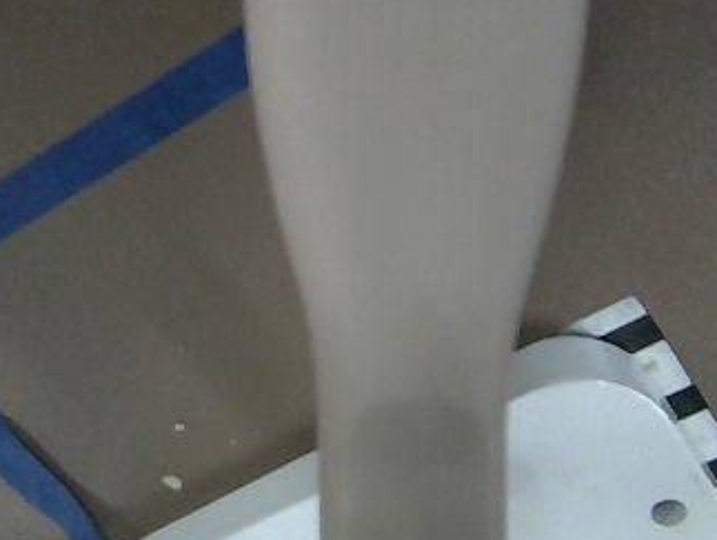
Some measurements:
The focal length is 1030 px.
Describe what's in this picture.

A blurry pale grey shape fills the middle of the view, over a brown surface with blue tape strips, a white rounded-corner piece with a hole, and a black-and-white striped edge.

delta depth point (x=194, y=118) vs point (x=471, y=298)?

2.8 inches

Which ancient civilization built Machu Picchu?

The Inca built Machu Picchu.

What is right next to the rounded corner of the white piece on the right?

A black-and-white striped strip is next to it.

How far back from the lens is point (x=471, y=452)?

4.7 inches

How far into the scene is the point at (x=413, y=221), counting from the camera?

4.3 inches

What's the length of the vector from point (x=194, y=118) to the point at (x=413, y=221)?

3.4 inches

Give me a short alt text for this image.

Pale blurred shape above taped brown surface

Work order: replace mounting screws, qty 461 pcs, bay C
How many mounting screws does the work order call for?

It calls for 461 pcs.

